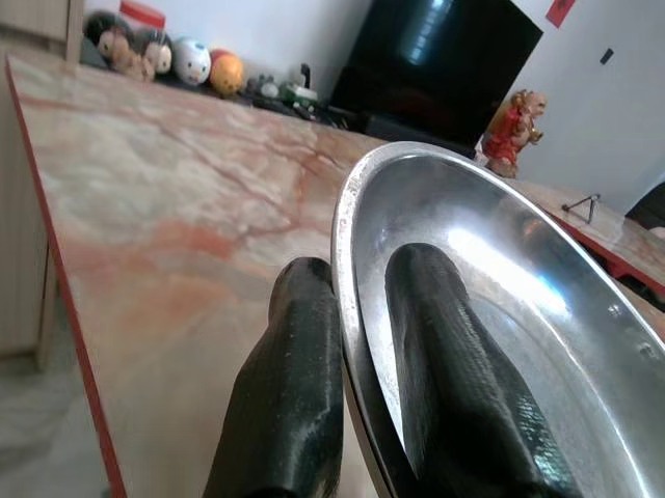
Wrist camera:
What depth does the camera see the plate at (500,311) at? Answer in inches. 7.5 inches
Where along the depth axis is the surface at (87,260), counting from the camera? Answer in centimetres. 25.9 centimetres
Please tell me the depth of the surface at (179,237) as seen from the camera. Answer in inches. 12.5 inches
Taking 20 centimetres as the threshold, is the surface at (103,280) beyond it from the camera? Yes
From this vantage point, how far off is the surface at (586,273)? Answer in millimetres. 208 millimetres
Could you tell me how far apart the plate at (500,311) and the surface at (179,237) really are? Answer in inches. 9.2 inches
